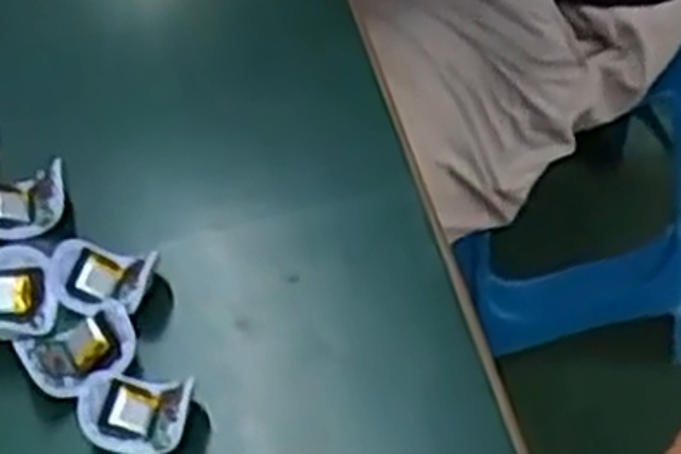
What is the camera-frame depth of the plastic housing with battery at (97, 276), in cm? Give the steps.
Edge pixels: (51, 275), (154, 275)
Actual size across the view ~ 4.2 cm
Size in pixels = 154 - 51 = 103 px
Focal length ~ 1230 px
Depth = focal length * actual size / size in pixels = 1230 * 4.2 / 103 = 50.2 cm
